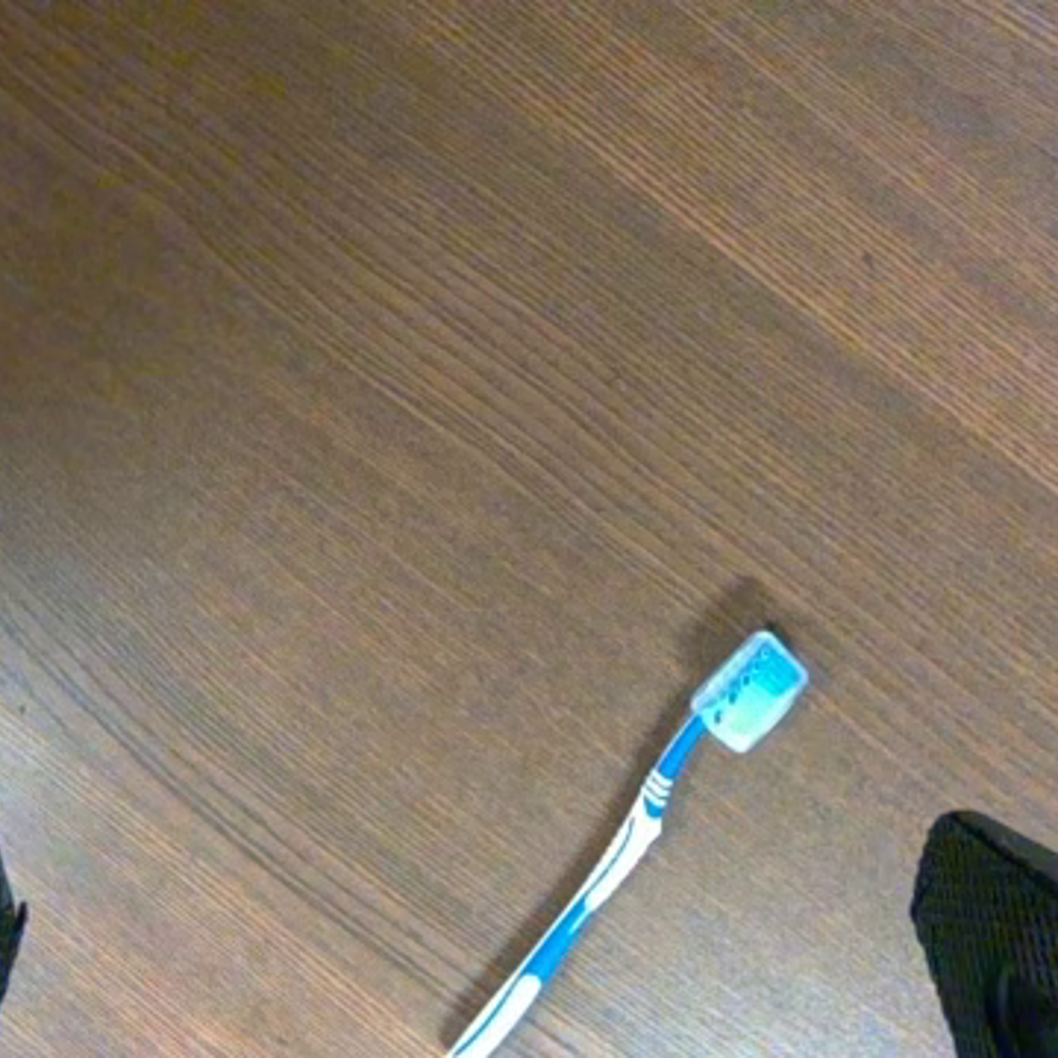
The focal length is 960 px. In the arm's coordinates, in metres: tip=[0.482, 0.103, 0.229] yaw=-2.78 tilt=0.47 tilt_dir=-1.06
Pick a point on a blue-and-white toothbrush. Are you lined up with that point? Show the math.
Blue-and-white toothbrush: at (745, 700)
Going straight down, the gripper lands at: (522, 634)
Offset right in the picture ~ 0.074 m
Offset up in the picture ~ -0.019 m
Picture right, in the arm's axes = (cos(yaw), sin(yaw)) = (cos(-2.78), sin(-2.78)) = (-0.935, -0.354)
Picture up, in the arm's axes = (-sin(yaw), cos(yaw)) = (0.354, -0.935)
Move = offset right * picture right + offset up * picture up = 0.074 * (-0.935, -0.354) + (-0.019) * (0.354, -0.935) = (-0.076, -0.008) m
Target = tip + move = (0.482, 0.103) + (-0.076, -0.008) = (0.406, 0.095) m
Length of the move = sqrt((-0.076)**2 + (-0.008)**2) = 0.076 m
Lined up (within 0.02 m)? 0.076 >= 0.02, so no
